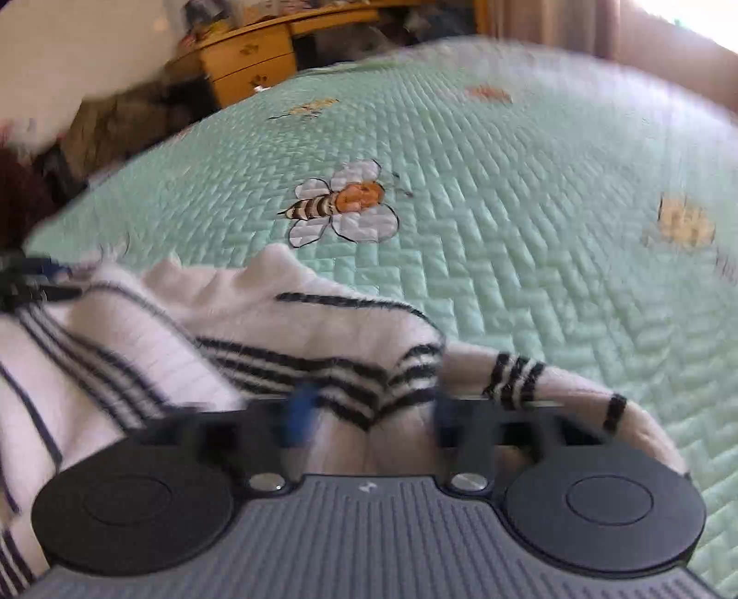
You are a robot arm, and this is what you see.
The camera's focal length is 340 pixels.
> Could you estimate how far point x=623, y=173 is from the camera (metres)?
roughly 0.338 m
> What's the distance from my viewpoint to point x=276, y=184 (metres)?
roughly 0.376 m
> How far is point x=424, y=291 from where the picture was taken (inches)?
roughly 9.4 in
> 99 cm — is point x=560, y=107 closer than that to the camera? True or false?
true
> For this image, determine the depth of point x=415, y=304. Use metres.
roughly 0.231 m
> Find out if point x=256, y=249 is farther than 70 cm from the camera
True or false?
false
